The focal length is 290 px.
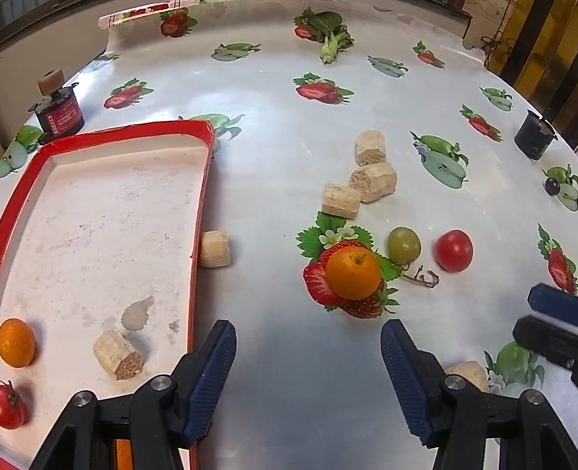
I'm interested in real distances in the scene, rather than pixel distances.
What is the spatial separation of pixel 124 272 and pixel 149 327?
0.155 ft

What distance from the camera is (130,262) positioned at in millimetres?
189

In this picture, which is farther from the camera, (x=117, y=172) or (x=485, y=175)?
(x=485, y=175)

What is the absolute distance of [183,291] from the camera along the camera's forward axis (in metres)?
0.182

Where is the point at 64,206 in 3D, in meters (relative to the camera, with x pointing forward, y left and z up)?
(0.212, 0.212, 0.030)

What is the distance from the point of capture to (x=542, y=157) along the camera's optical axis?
1.136ft

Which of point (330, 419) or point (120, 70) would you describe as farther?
point (120, 70)

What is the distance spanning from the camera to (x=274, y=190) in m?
0.238

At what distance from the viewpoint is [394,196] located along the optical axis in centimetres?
24.7

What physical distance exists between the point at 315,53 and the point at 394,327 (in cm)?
48.3

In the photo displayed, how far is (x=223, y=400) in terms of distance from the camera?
146mm

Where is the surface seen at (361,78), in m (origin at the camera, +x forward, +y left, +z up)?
(0.383, -0.104, 0.237)

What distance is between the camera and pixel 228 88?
13.15 inches

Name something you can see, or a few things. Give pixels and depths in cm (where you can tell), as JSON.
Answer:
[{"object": "tangerine", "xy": [16, 343]}, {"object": "red tomato", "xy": [453, 250], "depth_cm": 19.2}, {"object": "green grape", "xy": [403, 244], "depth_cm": 19.5}, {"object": "small tomato", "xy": [7, 406]}, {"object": "pale chunk", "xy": [215, 249], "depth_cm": 17.9}, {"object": "fruit-print table", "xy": [285, 139], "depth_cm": 27.8}]

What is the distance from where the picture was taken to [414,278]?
199 mm

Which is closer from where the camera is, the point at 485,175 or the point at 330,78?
the point at 485,175

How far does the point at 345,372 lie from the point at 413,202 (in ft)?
0.532

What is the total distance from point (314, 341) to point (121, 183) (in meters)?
0.210
